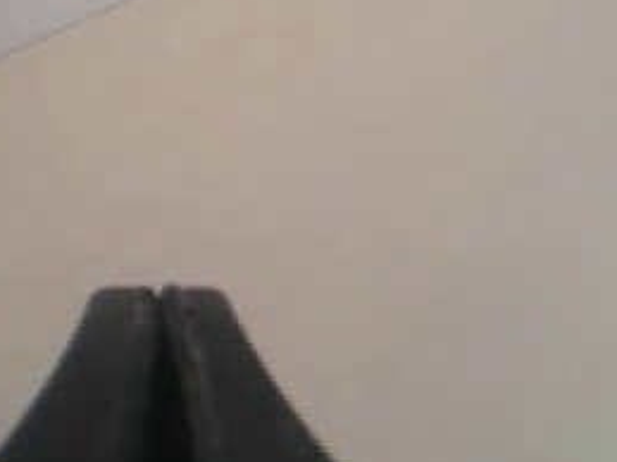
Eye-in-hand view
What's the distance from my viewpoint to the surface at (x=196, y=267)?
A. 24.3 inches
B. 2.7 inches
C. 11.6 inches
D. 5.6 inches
A. 24.3 inches

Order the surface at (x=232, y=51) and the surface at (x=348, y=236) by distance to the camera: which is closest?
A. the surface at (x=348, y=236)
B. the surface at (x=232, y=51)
A. the surface at (x=348, y=236)

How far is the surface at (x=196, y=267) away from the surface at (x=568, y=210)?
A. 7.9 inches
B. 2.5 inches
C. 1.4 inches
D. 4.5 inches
A. 7.9 inches

